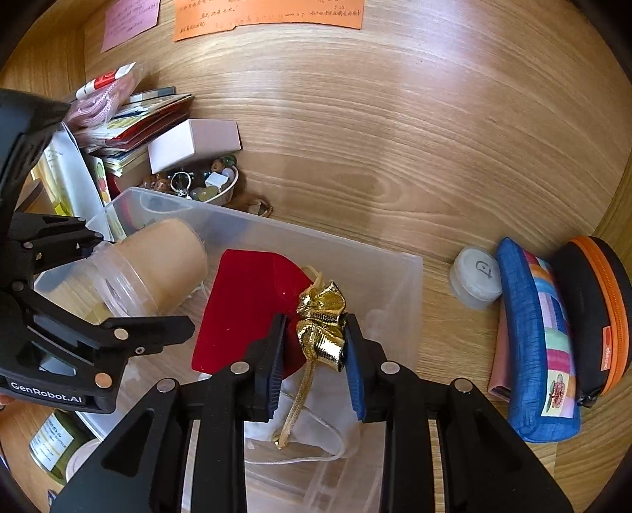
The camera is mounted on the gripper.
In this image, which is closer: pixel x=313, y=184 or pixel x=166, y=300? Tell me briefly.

The nearer one is pixel x=166, y=300.

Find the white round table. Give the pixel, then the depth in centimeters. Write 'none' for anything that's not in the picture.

none

